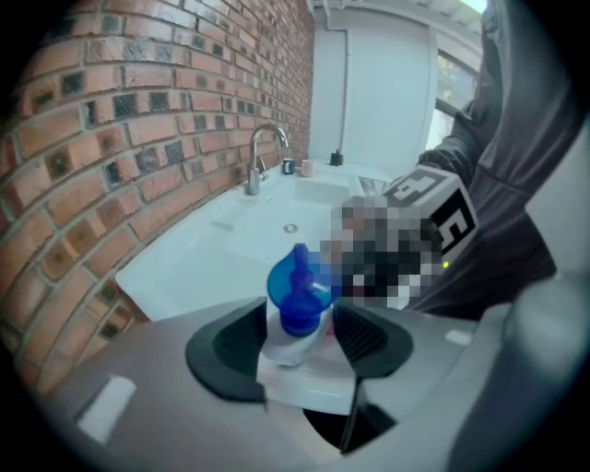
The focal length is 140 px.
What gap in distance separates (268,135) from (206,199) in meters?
0.504

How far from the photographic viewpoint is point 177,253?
0.861 feet

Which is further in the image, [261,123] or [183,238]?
[261,123]

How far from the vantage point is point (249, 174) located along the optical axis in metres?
0.494

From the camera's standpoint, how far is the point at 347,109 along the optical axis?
3.759 ft

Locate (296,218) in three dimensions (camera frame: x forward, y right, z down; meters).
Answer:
(0.480, 0.001, -0.056)

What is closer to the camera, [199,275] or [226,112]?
[199,275]

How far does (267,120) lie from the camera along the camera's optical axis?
0.579 m

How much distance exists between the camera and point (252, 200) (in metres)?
0.497

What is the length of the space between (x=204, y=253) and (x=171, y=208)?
0.145 meters

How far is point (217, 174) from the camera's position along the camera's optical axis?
1.302ft

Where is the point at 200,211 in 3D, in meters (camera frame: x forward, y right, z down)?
(0.355, -0.277, -0.065)

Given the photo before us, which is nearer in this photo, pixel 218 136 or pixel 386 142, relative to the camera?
pixel 218 136

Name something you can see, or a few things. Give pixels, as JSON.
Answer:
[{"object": "soap dispenser", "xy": [297, 309]}]

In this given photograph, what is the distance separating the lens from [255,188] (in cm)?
52.3

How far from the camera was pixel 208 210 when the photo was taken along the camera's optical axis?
0.375 metres

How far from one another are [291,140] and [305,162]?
0.380 metres

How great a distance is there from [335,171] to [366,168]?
2.241 ft
